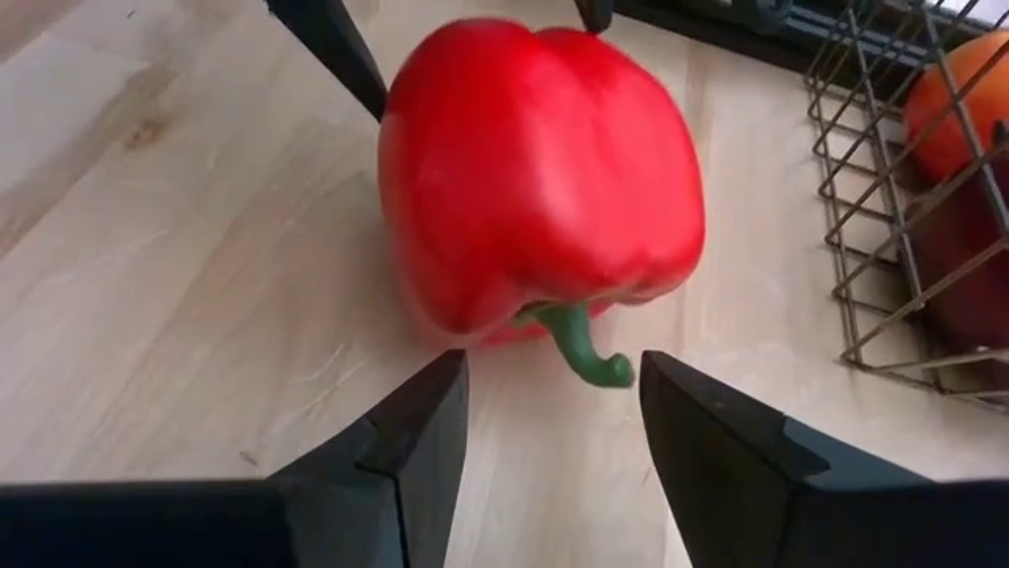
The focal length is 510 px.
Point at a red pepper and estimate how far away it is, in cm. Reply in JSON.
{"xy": [541, 172], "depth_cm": 9.1}
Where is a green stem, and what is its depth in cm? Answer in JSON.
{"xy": [607, 373], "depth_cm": 11.5}
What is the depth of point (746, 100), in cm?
23.9
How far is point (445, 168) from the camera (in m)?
0.095
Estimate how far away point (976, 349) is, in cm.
16.4
